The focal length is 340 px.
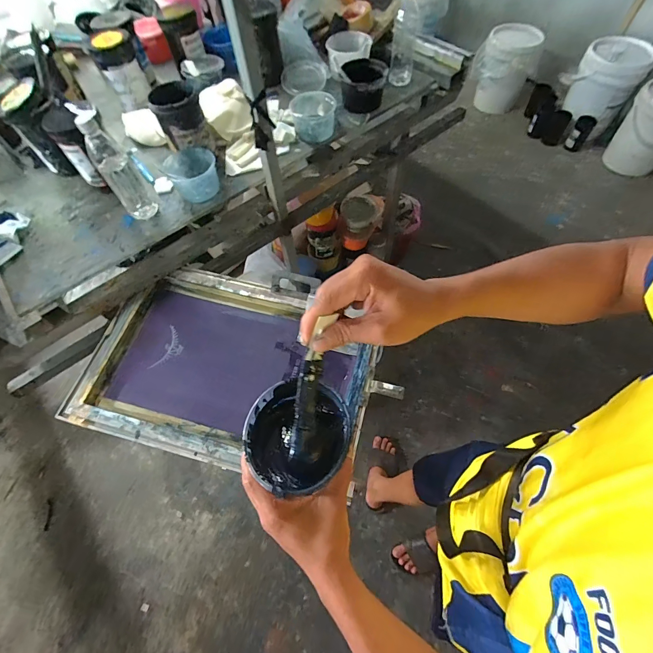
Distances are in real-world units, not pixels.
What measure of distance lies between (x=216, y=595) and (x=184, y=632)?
0.129m

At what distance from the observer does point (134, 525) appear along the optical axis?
125.3cm

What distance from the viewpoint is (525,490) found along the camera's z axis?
377 mm

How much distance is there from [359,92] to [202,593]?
1.594 m

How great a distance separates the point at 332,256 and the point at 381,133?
46.1cm

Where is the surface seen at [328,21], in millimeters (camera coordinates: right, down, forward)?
(6, -953, 1076)

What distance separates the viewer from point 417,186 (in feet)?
5.827

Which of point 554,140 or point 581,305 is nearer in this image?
point 581,305

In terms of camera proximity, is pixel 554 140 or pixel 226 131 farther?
pixel 554 140

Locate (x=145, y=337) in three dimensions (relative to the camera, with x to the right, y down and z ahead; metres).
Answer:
(-0.413, 0.024, 0.786)

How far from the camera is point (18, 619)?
45.11 inches

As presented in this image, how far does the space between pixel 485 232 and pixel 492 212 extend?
12.5cm

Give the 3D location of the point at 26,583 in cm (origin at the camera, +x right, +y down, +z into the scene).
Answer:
(-102.9, 88.3, 118.4)

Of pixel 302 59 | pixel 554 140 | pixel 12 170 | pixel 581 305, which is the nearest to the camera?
pixel 581 305

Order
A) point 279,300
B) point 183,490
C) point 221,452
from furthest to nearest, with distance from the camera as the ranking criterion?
point 183,490, point 279,300, point 221,452

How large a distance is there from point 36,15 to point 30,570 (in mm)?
1958

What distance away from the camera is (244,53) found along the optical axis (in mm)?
593

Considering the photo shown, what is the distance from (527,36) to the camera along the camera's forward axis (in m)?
1.803

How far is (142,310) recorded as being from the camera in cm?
81.6

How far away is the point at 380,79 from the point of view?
883 millimetres

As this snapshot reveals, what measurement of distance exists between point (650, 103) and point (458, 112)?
52.33 inches

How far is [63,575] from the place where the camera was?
119.8cm

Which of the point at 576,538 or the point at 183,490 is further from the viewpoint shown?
the point at 183,490
